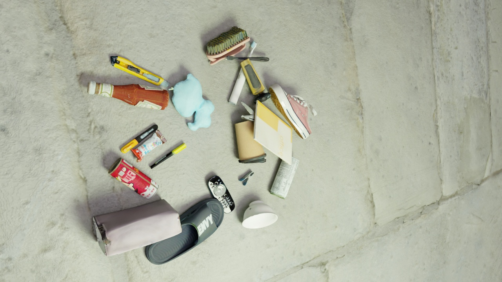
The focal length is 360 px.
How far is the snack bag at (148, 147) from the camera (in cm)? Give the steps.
Edges: (135, 155), (162, 135)
True size parallel to the image plane ≈ 9.8 cm
Size in pixels = √((162 - 135)² + (155 - 135)²) = 34 px
Depth = focal length · true size / size in pixels = 360 · 9.8 / 34 = 103.8 cm
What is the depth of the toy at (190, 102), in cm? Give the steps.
Edges: (179, 81), (207, 127)
True size parallel to the image plane ≈ 15.9 cm
Size in pixels = √((207 - 179)² + (127 - 81)²) = 54 px
Depth = focal length · true size / size in pixels = 360 · 15.9 / 54 = 106.0 cm
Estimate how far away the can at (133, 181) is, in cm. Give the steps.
Edges: (112, 164), (155, 193)
True size parallel to the image plane ≈ 14.2 cm
Size in pixels = √((155 - 112)² + (193 - 164)²) = 52 px
Depth = focal length · true size / size in pixels = 360 · 14.2 / 52 = 98.3 cm
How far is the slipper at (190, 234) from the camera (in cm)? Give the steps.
Edges: (148, 260), (221, 204)
True size parallel to the image plane ≈ 27.4 cm
Size in pixels = √((221 - 148)² + (260 - 204)²) = 92 px
Depth = focal length · true size / size in pixels = 360 · 27.4 / 92 = 107.2 cm
